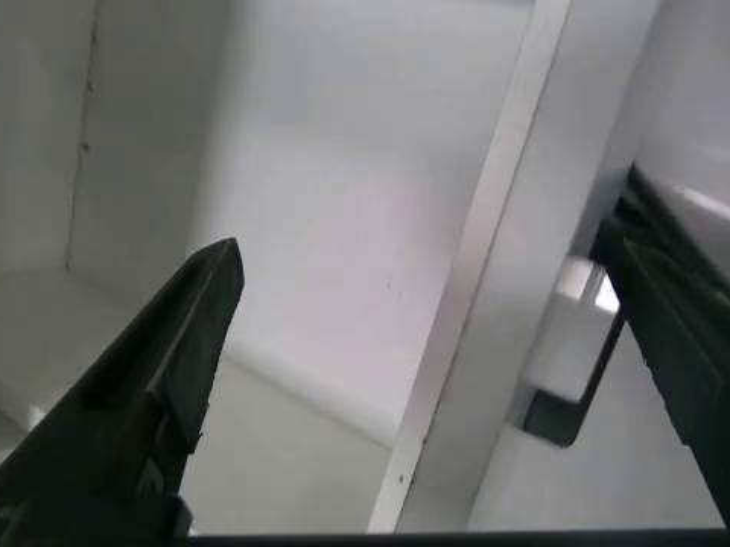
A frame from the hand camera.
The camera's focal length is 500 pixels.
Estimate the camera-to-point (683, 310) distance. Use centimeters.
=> 10
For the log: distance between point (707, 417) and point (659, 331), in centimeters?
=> 2
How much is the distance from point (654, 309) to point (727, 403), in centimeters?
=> 3
